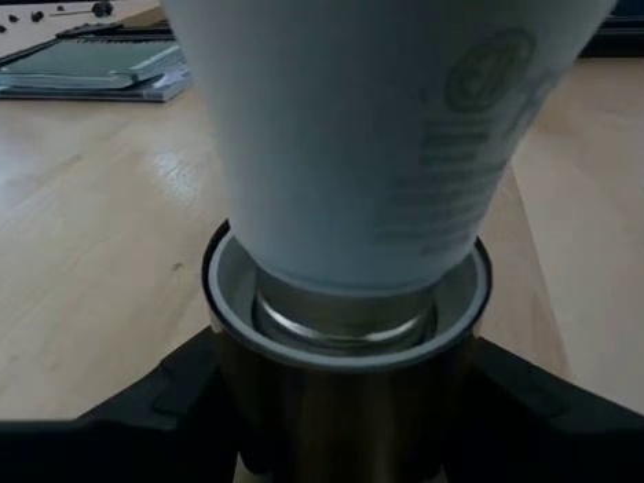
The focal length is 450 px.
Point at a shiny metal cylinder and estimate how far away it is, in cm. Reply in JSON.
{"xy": [348, 413], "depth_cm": 6.2}
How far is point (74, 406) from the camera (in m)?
0.135
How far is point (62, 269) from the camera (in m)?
0.192
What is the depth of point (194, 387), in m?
0.067
